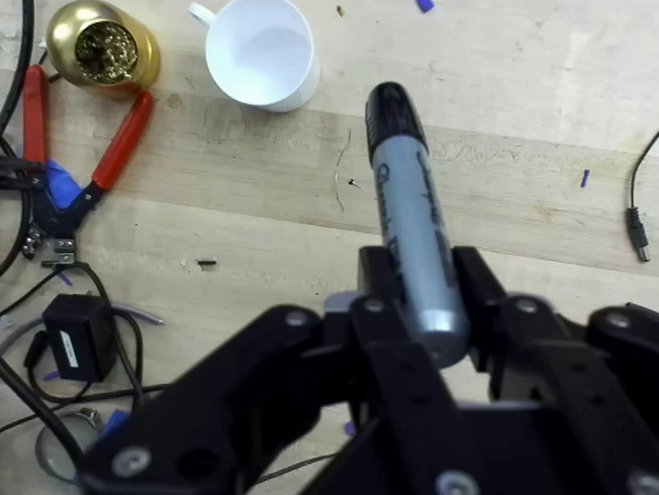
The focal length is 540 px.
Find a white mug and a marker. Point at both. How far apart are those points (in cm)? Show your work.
White mug: at (257, 47), depth ≈ 38.8 cm
Marker: at (410, 207), depth ≈ 17.5 cm
Offset across the image ≈ 14.3 cm
Depth offset = 38.8 − 17.5 = 21.3 cm
Straight-line distance = √(offset across the image² + depth offset²) = √(14.3² + 21.3²) = 25.7 cm
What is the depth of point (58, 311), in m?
0.43
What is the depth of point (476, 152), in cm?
43.2
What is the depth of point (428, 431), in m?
0.08
